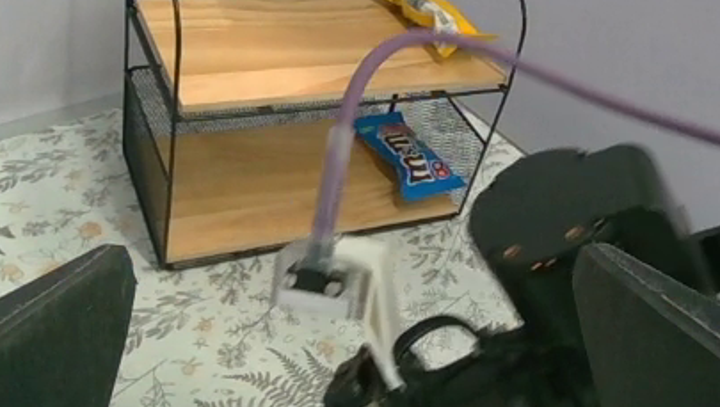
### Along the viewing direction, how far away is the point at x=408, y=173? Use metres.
roughly 0.730 m

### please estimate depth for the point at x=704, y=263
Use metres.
roughly 0.279 m

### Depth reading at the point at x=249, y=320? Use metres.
roughly 0.620 m

